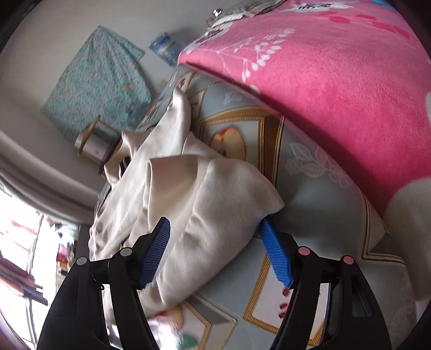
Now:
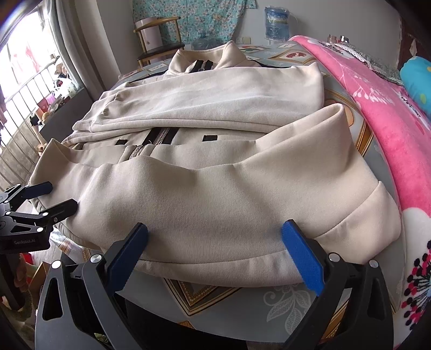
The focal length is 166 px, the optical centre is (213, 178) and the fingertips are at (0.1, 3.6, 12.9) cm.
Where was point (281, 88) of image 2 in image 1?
[163, 144]
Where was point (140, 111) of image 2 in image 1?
[112, 233]
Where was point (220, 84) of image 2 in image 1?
[135, 177]
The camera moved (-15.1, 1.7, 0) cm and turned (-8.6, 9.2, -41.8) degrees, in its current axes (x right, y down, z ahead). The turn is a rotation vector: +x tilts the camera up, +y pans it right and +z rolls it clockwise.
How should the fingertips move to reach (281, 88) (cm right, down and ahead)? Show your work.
In image 1: (163, 144)
Lens distortion: too large to triangulate
Depth by eye: about 21.0 cm
Right of the camera: about 10.3 cm
Down from the camera: about -13.6 cm
Offset = (right, down, depth) - fingertips = (10.3, -13.6, 21.0) - (0.1, 3.6, 12.9) = (10.2, -17.2, 8.1) cm
Between the fingers? no
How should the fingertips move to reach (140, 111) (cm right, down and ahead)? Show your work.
In image 1: (112, 233)
Lens distortion: too large to triangulate
Depth by eye: about 24.2 cm
Right of the camera: about -12.3 cm
Down from the camera: about -11.2 cm
Offset = (right, down, depth) - fingertips = (-12.3, -11.2, 24.2) - (0.1, 3.6, 12.9) = (-12.4, -14.8, 11.3) cm
Between the fingers? no
